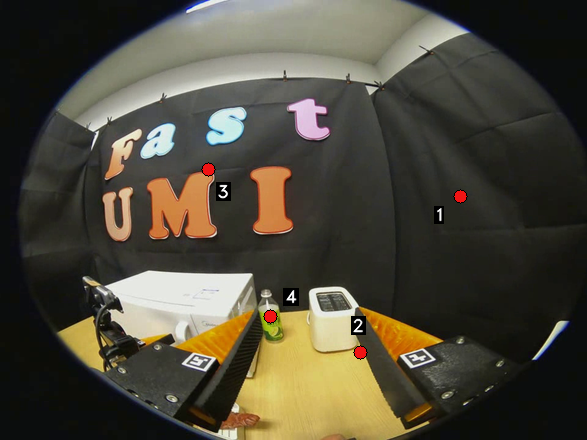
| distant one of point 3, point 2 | Point 3. |
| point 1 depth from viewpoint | 51.1 cm. |
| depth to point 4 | 50.4 cm. |
